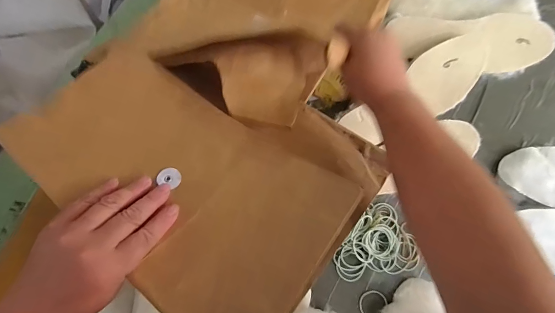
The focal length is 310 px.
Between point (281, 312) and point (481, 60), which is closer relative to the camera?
point (281, 312)

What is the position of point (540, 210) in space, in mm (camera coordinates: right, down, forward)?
(377, 78, 445)

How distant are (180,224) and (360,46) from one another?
26.0cm

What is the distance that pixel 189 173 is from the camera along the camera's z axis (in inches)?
12.98

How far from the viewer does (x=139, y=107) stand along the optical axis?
37.6cm

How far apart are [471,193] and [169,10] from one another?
1.753 ft

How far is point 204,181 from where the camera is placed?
1.071ft

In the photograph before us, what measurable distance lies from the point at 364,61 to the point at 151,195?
25.7 cm

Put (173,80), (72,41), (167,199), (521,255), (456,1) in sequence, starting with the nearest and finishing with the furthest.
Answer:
(521,255)
(167,199)
(173,80)
(456,1)
(72,41)

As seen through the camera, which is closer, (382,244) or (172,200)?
(172,200)

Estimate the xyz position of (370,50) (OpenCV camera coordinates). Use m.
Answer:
(0.099, -0.113, 0.330)

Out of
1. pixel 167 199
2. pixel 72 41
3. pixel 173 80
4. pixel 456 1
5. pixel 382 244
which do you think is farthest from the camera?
pixel 72 41

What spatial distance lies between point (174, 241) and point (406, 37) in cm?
47.0

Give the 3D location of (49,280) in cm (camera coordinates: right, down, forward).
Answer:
(-17.9, 9.7, 24.4)

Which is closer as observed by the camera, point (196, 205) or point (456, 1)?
point (196, 205)

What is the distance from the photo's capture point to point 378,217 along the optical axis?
472mm

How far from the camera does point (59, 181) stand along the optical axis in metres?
0.301

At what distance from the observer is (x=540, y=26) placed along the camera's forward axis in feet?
1.663

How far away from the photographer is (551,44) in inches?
19.98

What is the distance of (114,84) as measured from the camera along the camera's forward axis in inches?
14.55

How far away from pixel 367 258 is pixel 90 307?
1.154 feet

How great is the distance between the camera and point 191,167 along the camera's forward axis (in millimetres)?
335

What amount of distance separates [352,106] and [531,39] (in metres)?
0.316
